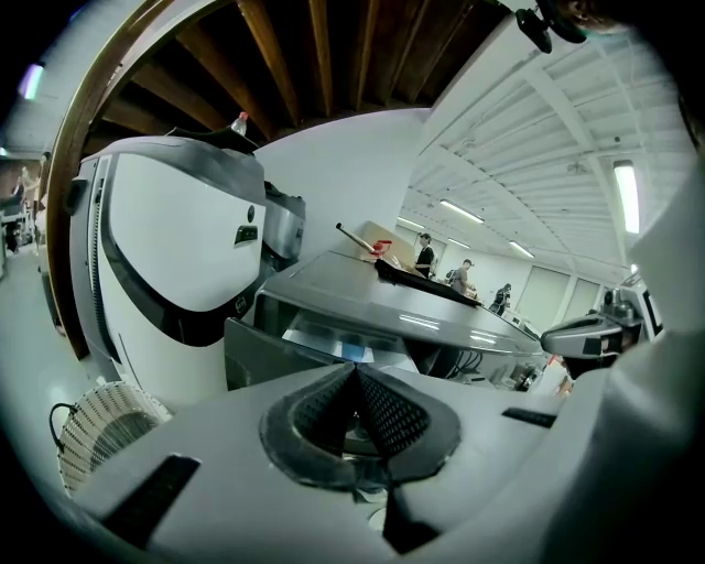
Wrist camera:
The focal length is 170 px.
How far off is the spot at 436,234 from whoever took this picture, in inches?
168.1 inches
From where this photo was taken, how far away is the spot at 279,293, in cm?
16.1 centimeters
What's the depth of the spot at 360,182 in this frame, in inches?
54.0 inches
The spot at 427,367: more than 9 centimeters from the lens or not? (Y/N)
Y
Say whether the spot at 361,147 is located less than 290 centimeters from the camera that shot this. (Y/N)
Y
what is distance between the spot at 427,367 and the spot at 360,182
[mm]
1562 millimeters
